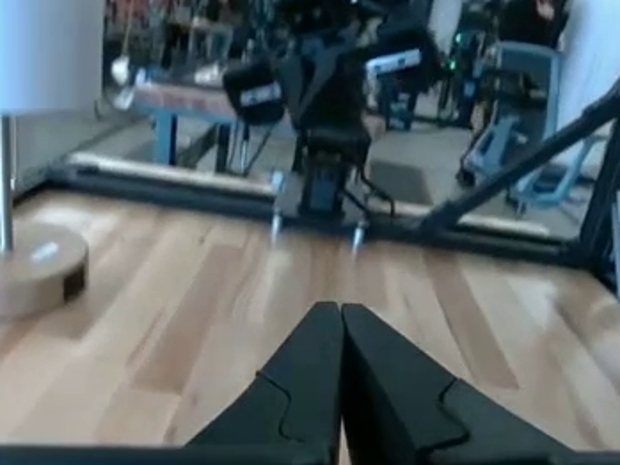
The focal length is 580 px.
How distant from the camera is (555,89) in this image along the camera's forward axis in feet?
5.50

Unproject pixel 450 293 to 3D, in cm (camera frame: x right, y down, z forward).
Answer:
(15.4, 6.7, 63.5)

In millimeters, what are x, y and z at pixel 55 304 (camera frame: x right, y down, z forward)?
(-217, 61, 485)

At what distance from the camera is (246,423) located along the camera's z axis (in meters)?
0.06

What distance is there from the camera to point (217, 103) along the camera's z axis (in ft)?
5.87

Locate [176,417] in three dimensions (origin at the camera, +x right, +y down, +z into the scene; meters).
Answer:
(-0.089, 0.124, 0.382)

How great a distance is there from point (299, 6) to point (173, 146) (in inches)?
56.31

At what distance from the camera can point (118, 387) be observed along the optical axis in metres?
0.40

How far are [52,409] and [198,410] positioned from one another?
0.310 ft

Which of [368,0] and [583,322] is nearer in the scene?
[368,0]

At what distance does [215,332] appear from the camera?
488mm

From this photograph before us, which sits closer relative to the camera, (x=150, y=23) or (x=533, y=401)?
(x=533, y=401)

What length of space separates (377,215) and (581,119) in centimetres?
27.5

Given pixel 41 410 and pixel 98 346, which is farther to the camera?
pixel 98 346

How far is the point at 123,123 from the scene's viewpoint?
14.745 ft

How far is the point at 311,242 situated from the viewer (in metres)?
0.72

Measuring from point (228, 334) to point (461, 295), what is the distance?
0.28 meters

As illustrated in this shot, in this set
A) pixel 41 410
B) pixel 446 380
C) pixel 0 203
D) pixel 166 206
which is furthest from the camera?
pixel 166 206

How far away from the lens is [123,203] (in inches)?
29.41

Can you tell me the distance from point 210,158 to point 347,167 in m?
1.51

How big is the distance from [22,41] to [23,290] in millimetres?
195

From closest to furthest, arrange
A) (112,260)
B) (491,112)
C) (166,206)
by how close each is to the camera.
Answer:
1. (112,260)
2. (166,206)
3. (491,112)

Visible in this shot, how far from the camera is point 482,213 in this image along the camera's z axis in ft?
2.78
